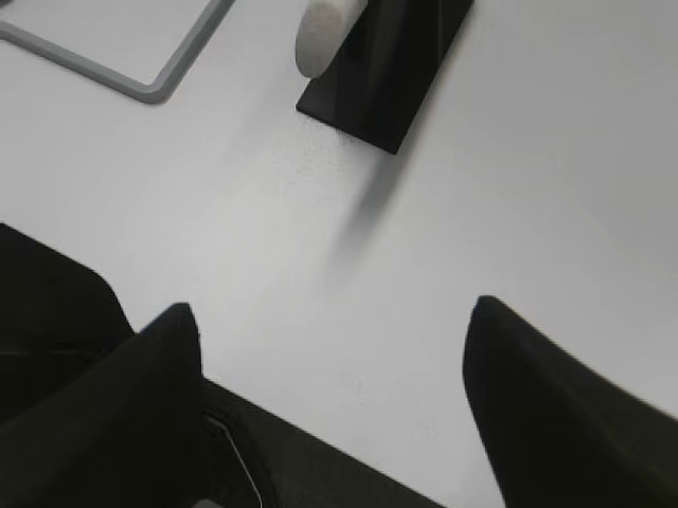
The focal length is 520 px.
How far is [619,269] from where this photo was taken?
1.122 ft

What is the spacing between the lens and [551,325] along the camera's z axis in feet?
1.077

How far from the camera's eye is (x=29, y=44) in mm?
365

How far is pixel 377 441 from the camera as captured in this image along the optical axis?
0.987 feet

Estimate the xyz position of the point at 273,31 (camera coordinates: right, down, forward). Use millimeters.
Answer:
(-50, -150, 384)

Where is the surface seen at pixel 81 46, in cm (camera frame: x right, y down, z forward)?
(-18.2, -13.2, 36.6)

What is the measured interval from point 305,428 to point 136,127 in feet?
0.740

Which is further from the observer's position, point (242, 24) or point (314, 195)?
point (242, 24)

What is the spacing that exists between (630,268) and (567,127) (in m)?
0.107

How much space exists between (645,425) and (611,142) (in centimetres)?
34.8

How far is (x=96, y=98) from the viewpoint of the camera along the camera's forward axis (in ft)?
1.178

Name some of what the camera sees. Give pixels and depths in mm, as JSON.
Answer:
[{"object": "stand", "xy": [397, 74], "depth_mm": 372}]

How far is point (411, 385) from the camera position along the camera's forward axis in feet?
1.023

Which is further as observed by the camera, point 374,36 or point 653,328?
point 653,328

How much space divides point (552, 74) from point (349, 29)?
229mm

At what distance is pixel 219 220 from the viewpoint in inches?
13.28

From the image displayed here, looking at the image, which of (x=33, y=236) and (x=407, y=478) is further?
(x=33, y=236)

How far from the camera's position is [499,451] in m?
0.100
